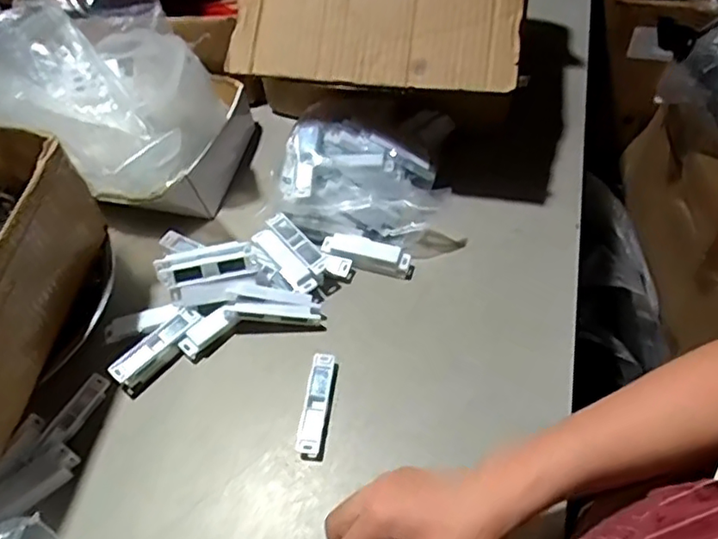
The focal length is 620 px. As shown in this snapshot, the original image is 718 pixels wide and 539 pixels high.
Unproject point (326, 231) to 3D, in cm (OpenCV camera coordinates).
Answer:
(-3.4, -4.1, 65.4)

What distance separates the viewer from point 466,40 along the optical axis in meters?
0.58

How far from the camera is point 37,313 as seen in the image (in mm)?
502

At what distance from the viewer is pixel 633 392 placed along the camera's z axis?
16.56 inches

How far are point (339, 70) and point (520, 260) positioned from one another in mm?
268

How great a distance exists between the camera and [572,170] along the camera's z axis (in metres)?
0.67

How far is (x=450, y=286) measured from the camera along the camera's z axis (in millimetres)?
622

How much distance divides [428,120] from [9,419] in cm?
52.4

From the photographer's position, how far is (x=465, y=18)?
22.72 inches

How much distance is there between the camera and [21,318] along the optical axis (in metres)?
0.48

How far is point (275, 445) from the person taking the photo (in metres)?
0.54

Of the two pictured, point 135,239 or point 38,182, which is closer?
point 38,182

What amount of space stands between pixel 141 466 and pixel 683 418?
17.43 inches

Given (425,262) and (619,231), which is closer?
(425,262)

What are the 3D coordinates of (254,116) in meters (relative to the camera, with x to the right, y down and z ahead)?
(-0.133, -0.195, 0.785)

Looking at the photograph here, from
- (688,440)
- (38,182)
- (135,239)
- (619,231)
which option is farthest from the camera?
(619,231)

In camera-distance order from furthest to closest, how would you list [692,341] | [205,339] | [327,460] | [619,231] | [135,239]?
[619,231], [692,341], [135,239], [205,339], [327,460]

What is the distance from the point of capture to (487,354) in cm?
57.9

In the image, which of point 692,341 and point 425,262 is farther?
point 692,341

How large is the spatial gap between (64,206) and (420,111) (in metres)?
0.40

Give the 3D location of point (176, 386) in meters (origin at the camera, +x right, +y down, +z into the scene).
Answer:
(-0.174, 0.111, 0.586)

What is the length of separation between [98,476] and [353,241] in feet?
1.05

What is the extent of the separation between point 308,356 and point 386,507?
224 millimetres
